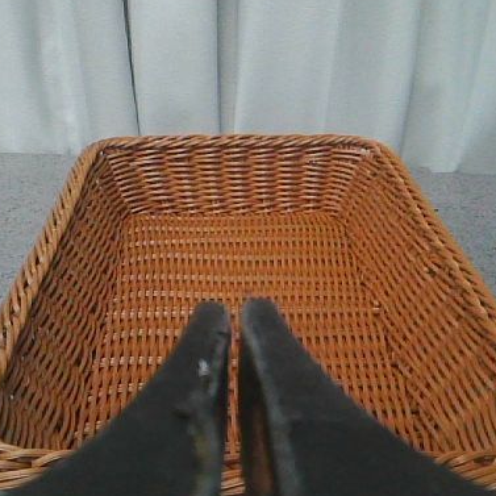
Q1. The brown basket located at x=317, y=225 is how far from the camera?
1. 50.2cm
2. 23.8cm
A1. 1. 50.2cm

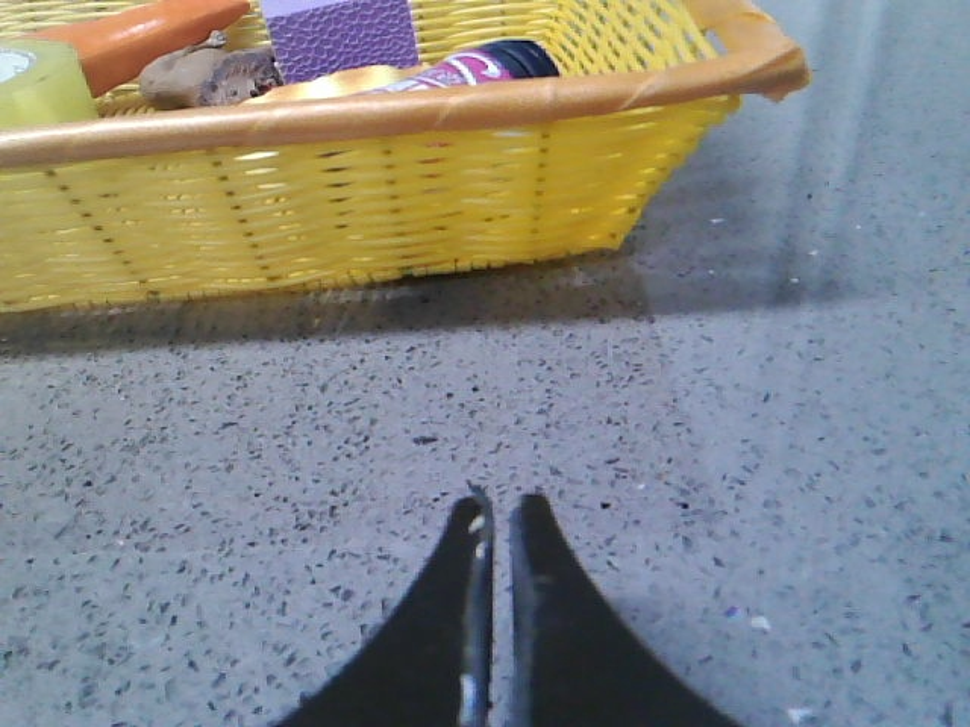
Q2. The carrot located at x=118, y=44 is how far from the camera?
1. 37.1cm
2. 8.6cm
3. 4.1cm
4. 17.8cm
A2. 1. 37.1cm

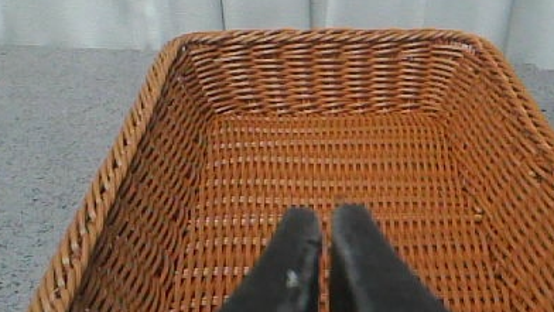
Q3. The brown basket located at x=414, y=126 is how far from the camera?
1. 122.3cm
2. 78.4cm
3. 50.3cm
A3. 3. 50.3cm

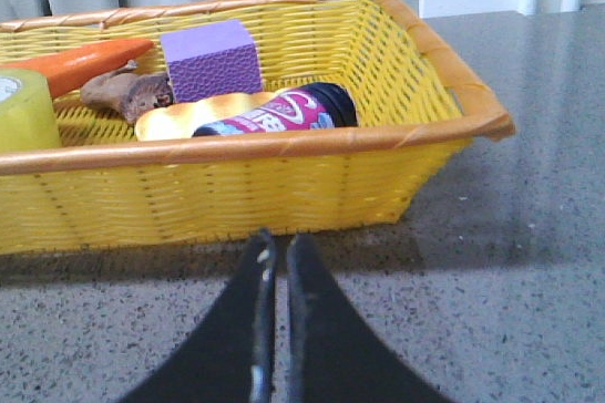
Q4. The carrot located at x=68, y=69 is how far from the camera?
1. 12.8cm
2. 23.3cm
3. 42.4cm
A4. 3. 42.4cm

